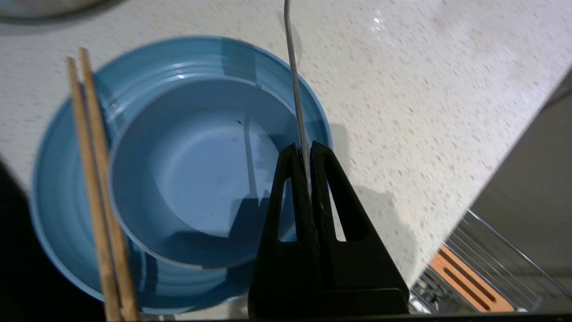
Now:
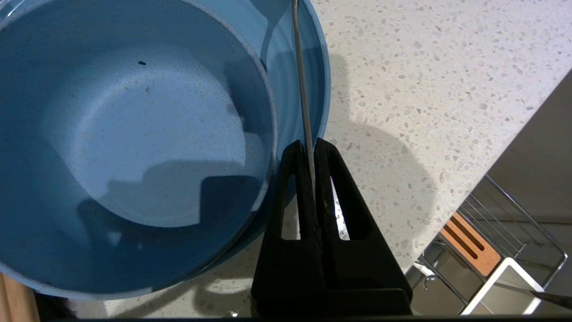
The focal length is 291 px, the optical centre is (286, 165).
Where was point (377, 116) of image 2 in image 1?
[367, 177]
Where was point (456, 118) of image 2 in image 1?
[430, 177]
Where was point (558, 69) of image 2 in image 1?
[508, 137]
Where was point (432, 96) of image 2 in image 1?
[410, 161]
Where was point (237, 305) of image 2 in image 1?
out of view
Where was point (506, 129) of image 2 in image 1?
[471, 185]
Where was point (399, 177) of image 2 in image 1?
[387, 225]
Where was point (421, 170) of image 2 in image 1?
[404, 219]
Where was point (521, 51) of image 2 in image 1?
[478, 124]
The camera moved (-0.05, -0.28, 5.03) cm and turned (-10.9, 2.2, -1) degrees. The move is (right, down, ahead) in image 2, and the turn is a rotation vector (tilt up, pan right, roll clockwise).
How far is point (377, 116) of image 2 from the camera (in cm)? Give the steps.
Match in image 1: (367, 177)
Lens distortion: small
Corrected for the turn = (367, 177) rotated by (10.9, -2.2, 1) degrees = (356, 123)
Shift in x = 356 - 377 = -21 px
Pixels from centre = 356 - 286 = 70 px
Depth = (focal length × move right - pixels from centre × move ahead) / shift = (291 × (-0.05) - 70 × 5.03) / (-21) = (-14.55 - 352.1) / (-21) = -366.65 / (-21) = 17.5 cm
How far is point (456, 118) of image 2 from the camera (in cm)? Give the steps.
Match in image 1: (430, 177)
Lens distortion: small
Corrected for the turn = (430, 177) rotated by (10.9, -2.2, 1) degrees = (418, 124)
Shift in x = 418 - 456 = -38 px
Pixels from centre = 418 - 286 = 132 px
Depth = (focal length × move right - pixels from centre × move ahead) / shift = (291 × (-0.05) - 132 × 5.03) / (-38) = (-14.55 - 663.96) / (-38) = -678.51 / (-38) = 17.9 cm
